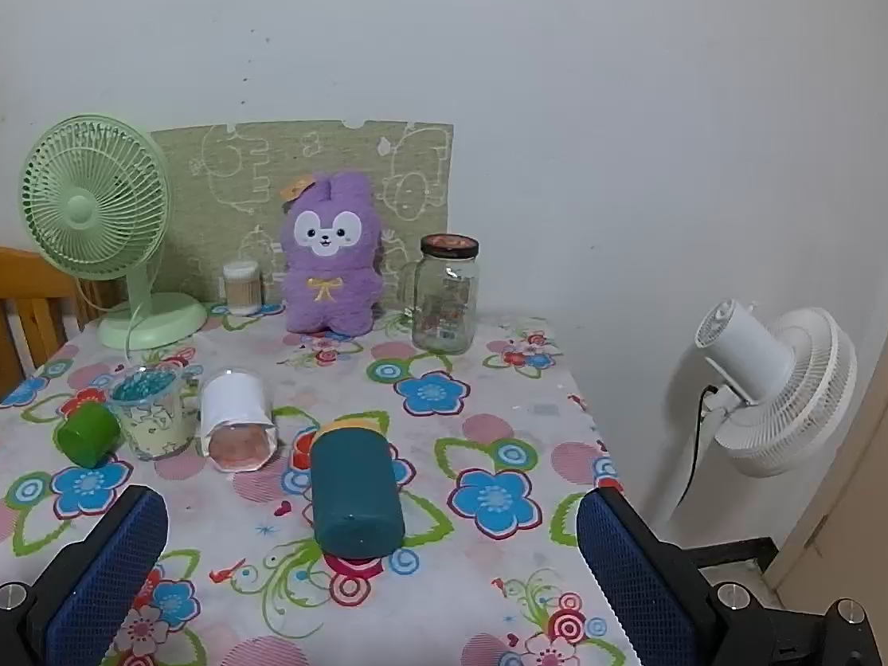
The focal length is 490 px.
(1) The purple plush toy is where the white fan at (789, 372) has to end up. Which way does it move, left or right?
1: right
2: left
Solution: 2
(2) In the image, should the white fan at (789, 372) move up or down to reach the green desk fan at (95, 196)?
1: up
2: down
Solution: 1
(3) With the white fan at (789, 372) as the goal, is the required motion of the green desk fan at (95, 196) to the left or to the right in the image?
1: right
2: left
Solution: 1
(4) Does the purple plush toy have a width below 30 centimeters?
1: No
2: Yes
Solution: 2
